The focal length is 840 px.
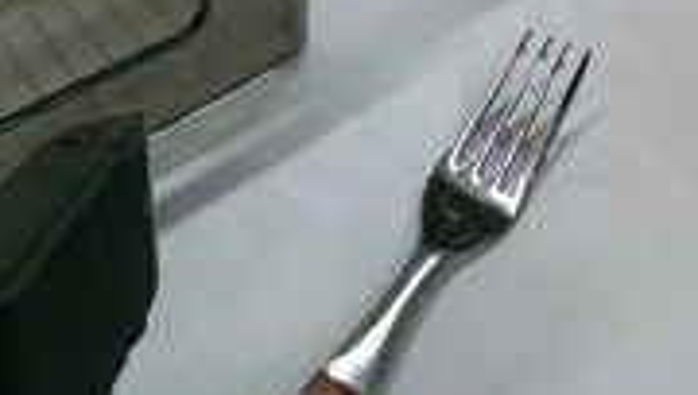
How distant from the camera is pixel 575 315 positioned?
0.20 metres

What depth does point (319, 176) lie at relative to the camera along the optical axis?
214 mm

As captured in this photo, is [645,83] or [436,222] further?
[645,83]

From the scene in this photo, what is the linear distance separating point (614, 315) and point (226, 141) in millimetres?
104

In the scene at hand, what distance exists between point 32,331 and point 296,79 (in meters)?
0.17

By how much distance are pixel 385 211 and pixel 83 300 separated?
0.439 ft

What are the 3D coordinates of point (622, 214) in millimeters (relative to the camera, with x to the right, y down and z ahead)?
(69, 4, 211)

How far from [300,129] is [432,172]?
0.04 metres

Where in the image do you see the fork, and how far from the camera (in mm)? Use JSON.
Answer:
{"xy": [467, 203], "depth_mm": 208}

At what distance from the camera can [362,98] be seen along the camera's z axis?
0.23 meters

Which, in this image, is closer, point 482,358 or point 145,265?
point 145,265

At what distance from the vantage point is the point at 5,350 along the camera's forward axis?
0.219 feet

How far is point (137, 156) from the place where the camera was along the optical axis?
94 mm

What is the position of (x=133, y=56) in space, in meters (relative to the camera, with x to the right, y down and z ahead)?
(-0.049, -0.032, 0.190)

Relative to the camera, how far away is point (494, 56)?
0.24 m

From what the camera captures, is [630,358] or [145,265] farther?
[630,358]

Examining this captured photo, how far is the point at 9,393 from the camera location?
0.224 feet

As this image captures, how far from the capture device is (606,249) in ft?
0.68
